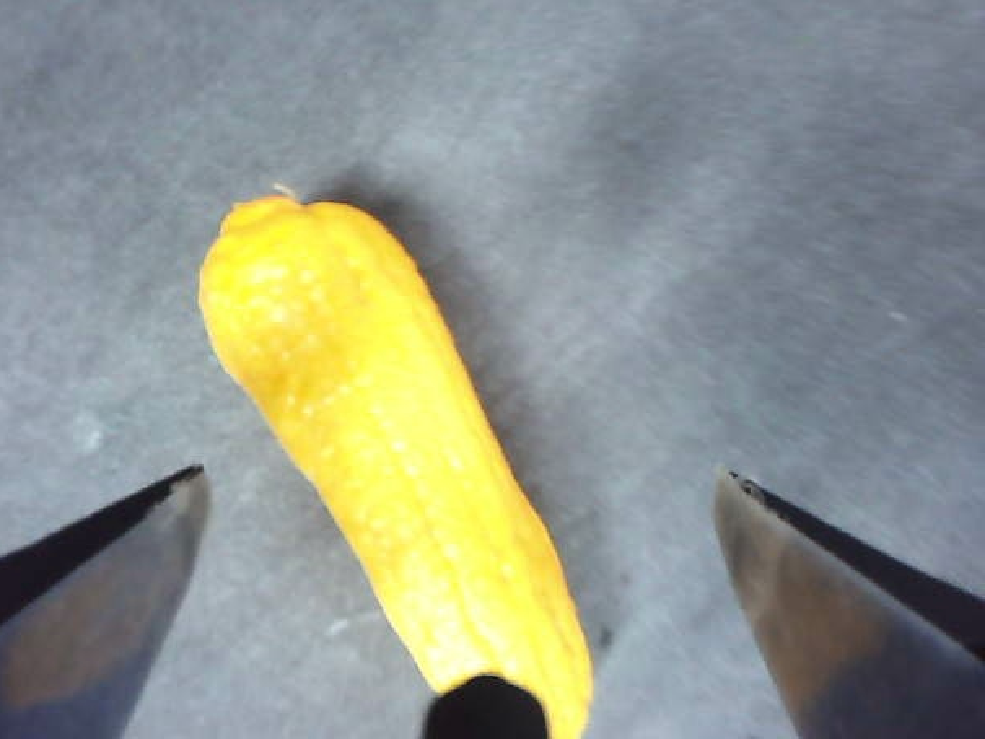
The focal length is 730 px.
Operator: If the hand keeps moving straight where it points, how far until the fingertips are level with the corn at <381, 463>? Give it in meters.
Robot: 0.011 m
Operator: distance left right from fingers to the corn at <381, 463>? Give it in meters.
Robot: 0.019 m left
